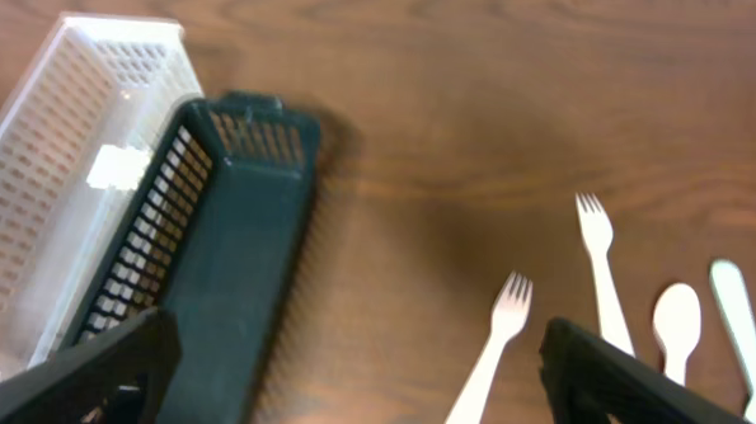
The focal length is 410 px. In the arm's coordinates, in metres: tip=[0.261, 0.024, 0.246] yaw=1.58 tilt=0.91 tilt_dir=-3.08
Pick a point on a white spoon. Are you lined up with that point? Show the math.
White spoon: pixel (679, 318)
Spot straight below the gripper: (376, 388)
Gap right in the picture ≈ 0.250 m
Gap up in the picture ≈ 0.054 m
Picture right, in the arm's axes = (cos(yaw), sin(yaw)) = (cos(1.58), sin(1.58)) = (-0.009, 1.000)
Picture up, in the arm's axes = (-sin(yaw), cos(yaw)) = (-1.000, -0.009)
Move = gap right × picture right + gap up × picture up = 0.250 × (-0.009, 1.000) + 0.054 × (-1.000, -0.009) = (-0.056, 0.250) m
Goal = tip + move = (0.261, 0.024) + (-0.056, 0.250) = (0.205, 0.274) m
Length of the move = √((-0.056)² + 0.250²) = 0.256 m
Lined up (within 0.02 m)? 0.256 ≥ 0.02, so no
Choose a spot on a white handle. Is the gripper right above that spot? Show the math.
White handle: pixel (469, 405)
Spot straight below the gripper: (376, 388)
Gap right in the picture ≈ 0.072 m
Gap up in the picture ≈ -0.013 m
Picture right, in the arm's axes = (cos(yaw), sin(yaw)) = (cos(1.58), sin(1.58)) = (-0.009, 1.000)
Picture up, in the arm's axes = (-sin(yaw), cos(yaw)) = (-1.000, -0.009)
Move = gap right × picture right + gap up × picture up = 0.072 × (-0.009, 1.000) + (-0.013) × (-1.000, -0.009) = (0.012, 0.072) m
Goal = tip + move = (0.261, 0.024) + (0.012, 0.072) = (0.273, 0.096) m
Length of the move = √(0.012² + 0.072²) = 0.073 m
Lined up (within 0.02 m)? 0.073 ≥ 0.02, so no
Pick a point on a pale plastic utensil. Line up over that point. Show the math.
Pale plastic utensil: pixel (511, 307)
Spot straight below the gripper: (376, 388)
Gap right in the picture ≈ 0.116 m
Gap up in the picture ≈ 0.063 m
Picture right, in the arm's axes = (cos(yaw), sin(yaw)) = (cos(1.58), sin(1.58)) = (-0.009, 1.000)
Picture up, in the arm's axes = (-sin(yaw), cos(yaw)) = (-1.000, -0.009)
Move = gap right × picture right + gap up × picture up = 0.116 × (-0.009, 1.000) + 0.063 × (-1.000, -0.009) = (-0.064, 0.115) m
Goal = tip + move = (0.261, 0.024) + (-0.064, 0.115) = (0.197, 0.139) m
Length of the move = √((-0.064)² + 0.115²) = 0.132 m
Lined up to begin with (within 0.02 m)? 0.132 ≥ 0.02, so no
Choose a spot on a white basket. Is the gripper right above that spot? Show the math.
White basket: pixel (51, 174)
Spot straight below the gripper: (376, 388)
Gap right in the picture ≈ -0.317 m
Gap up in the picture ≈ 0.186 m
Picture right, in the arm's axes = (cos(yaw), sin(yaw)) = (cos(1.58), sin(1.58)) = (-0.009, 1.000)
Picture up, in the arm's axes = (-sin(yaw), cos(yaw)) = (-1.000, -0.009)
Move = gap right × picture right + gap up × picture up = -0.317 × (-0.009, 1.000) + 0.186 × (-1.000, -0.009) = (-0.183, -0.319) m
Goal = tip + move = (0.261, 0.024) + (-0.183, -0.319) = (0.078, -0.295) m
Length of the move = √((-0.183)² + (-0.319)²) = 0.368 m
Lined up (within 0.02 m)? 0.368 ≥ 0.02, so no
